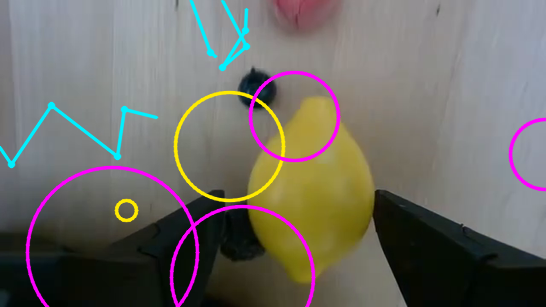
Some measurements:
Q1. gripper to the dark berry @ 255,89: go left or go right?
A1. Left.

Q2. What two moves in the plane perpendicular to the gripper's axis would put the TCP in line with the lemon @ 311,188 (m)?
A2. 0.002 meters right, 0.015 meters up.

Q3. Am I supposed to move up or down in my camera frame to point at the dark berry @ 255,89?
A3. Up.

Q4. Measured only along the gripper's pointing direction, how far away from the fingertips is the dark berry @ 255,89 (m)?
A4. 0.014 meters.

